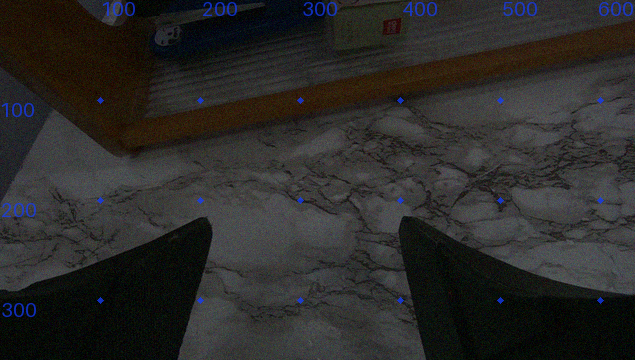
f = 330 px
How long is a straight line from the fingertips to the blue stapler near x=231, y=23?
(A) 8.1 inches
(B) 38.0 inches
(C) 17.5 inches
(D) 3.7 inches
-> A
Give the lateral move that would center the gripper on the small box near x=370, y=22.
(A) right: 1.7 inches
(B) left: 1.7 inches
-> A
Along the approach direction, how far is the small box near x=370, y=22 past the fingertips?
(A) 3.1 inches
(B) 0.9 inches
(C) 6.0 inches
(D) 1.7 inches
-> C
